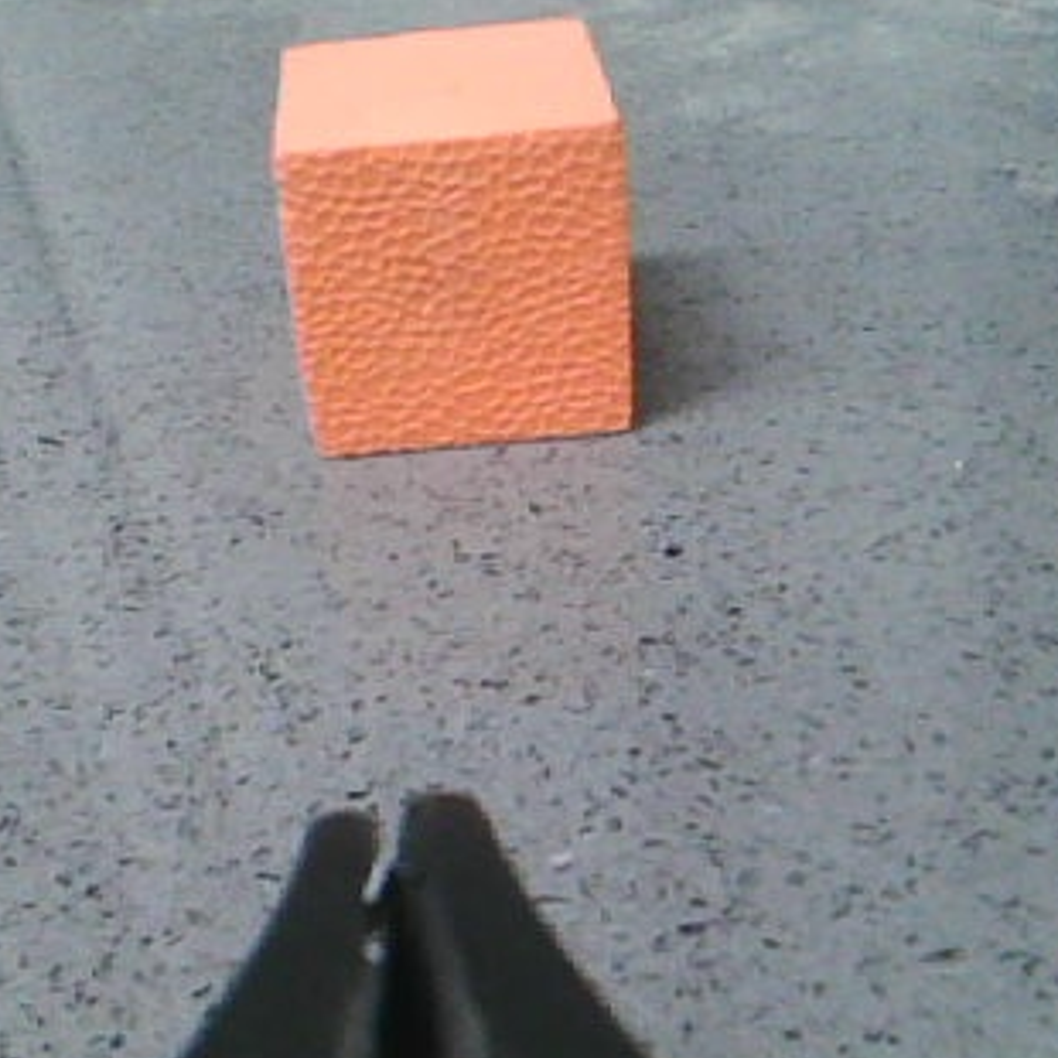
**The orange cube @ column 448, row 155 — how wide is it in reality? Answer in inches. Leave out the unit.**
2.3

